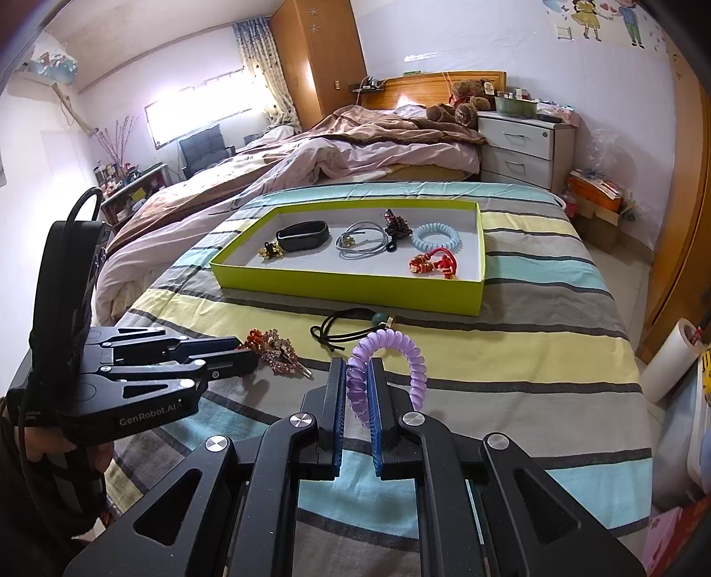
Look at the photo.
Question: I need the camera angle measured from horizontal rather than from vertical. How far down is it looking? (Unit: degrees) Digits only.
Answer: 39

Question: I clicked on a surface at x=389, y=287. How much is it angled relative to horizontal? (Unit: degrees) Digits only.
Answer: 87

